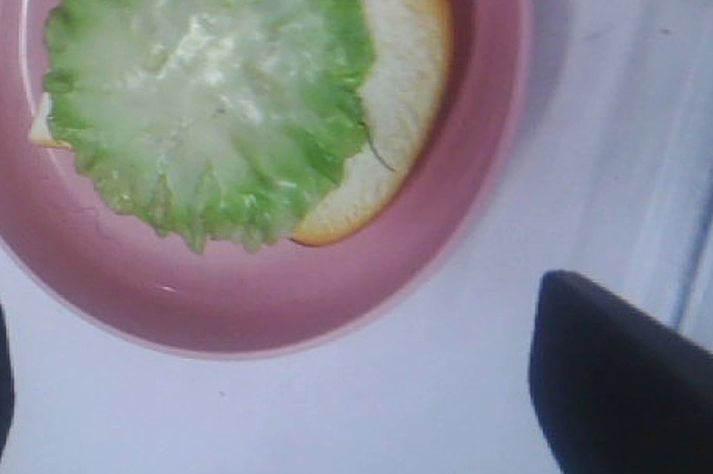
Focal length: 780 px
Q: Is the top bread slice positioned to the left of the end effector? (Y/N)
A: N
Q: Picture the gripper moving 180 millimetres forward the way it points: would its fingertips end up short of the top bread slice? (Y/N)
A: N
